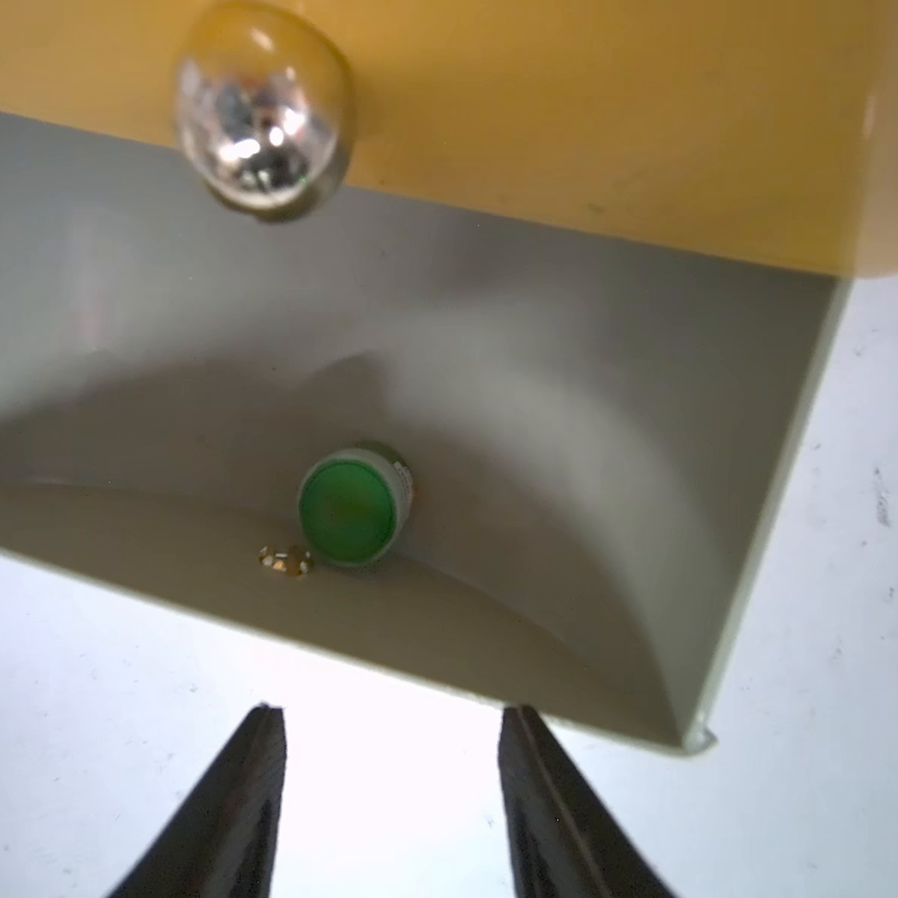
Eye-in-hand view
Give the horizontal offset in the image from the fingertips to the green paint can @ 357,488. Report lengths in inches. Maybe 0.4 inches to the left.
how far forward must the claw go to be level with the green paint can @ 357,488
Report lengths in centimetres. 6.8 centimetres forward.
